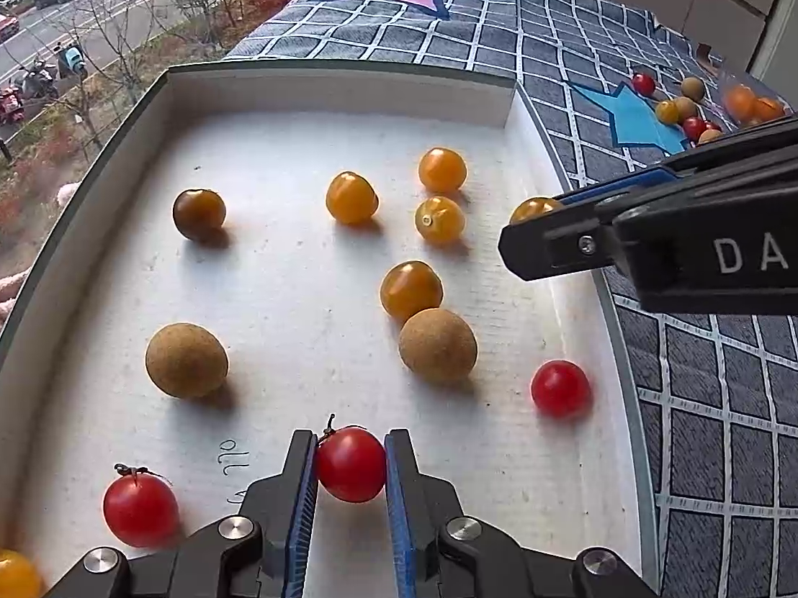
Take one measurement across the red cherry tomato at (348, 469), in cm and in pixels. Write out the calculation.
Real span ≈ 2.0 cm
Endpoints: (337, 499), (365, 429)
Span in the image = sqrt((365 - 337)^2 + (499 - 429)^2) = 75 px
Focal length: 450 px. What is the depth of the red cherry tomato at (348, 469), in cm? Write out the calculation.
Distance from the camera = focal length * real span / span in the image = 450 * 2.0 / 75 = 12.0 cm
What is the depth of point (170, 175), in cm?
21.0
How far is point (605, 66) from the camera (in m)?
0.316
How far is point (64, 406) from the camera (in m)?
0.142
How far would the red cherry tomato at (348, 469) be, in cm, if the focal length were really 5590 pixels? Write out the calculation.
Distance from the camera = focal length * real span / span in the image = 5590 * 2.0 / 75 = 149.1 cm
